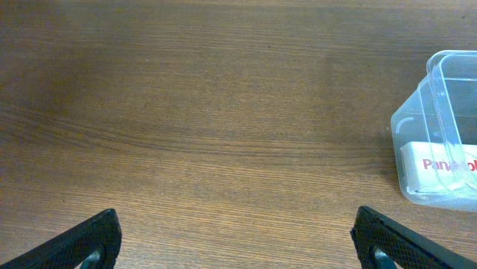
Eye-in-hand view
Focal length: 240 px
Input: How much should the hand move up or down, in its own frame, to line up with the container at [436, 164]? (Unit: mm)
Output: 64 down
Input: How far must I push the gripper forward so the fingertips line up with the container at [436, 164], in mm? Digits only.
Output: 139
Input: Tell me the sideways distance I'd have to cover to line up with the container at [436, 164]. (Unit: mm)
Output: 205 right
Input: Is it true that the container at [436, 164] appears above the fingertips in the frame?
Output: yes
